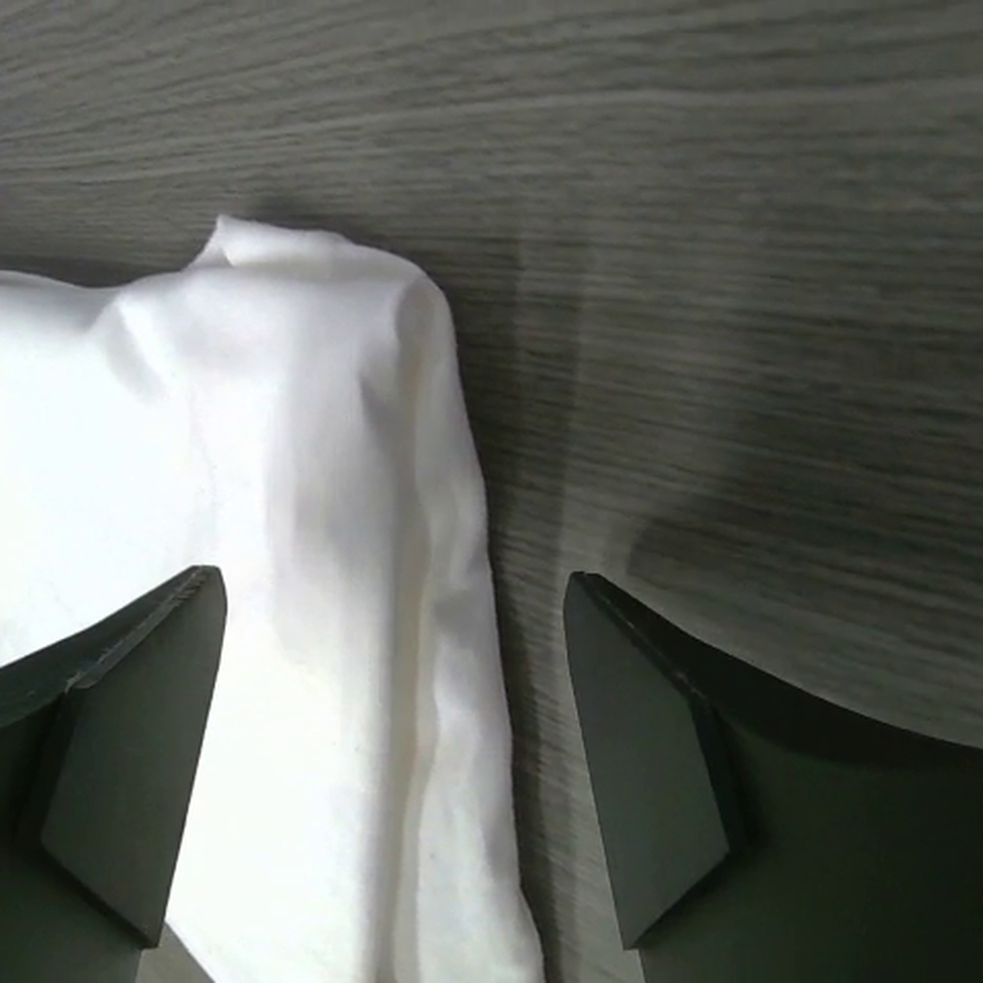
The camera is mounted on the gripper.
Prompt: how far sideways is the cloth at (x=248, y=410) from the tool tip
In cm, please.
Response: left by 2.9 cm

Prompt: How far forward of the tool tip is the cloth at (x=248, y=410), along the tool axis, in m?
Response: 0.034 m

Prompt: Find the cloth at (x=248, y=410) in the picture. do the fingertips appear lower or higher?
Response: lower

